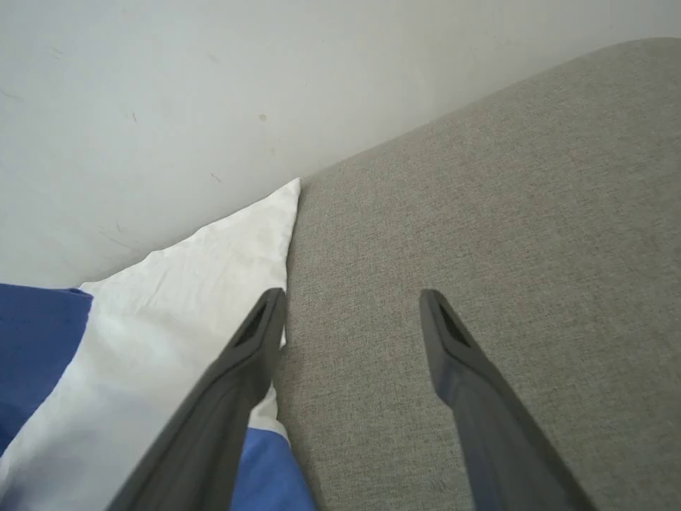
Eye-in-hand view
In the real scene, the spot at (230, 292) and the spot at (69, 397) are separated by 186 millimeters, point to point.
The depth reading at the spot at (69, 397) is 328 millimeters.
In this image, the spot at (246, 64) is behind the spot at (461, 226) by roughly 189 millimeters.
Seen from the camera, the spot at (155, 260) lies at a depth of 441 millimeters.
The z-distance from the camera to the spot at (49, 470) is 283 millimeters.
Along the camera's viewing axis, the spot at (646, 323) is 156 millimeters out.
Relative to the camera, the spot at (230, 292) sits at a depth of 309 millimeters.
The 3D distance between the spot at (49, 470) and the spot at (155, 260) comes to 231 millimeters.
